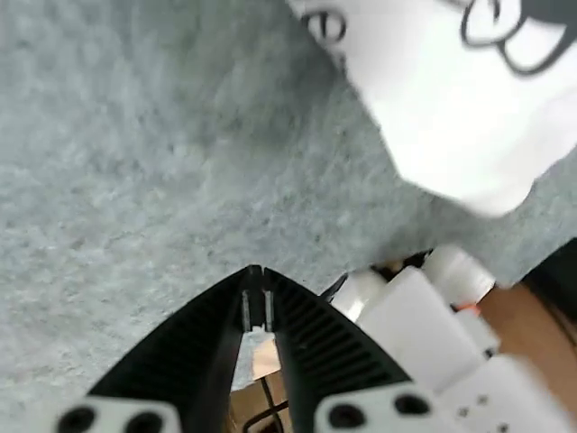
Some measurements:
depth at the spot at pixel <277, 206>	171mm
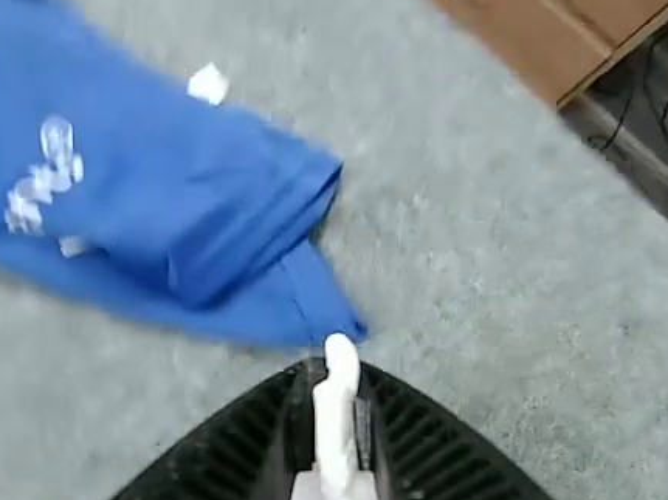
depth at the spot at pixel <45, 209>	310mm
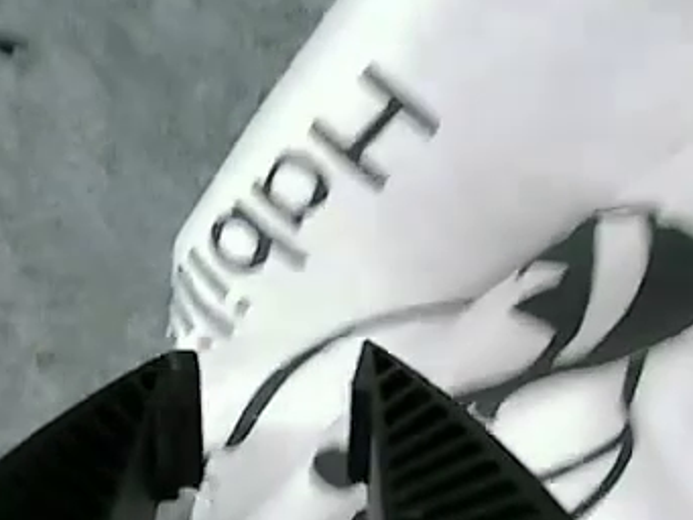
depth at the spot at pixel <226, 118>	193mm
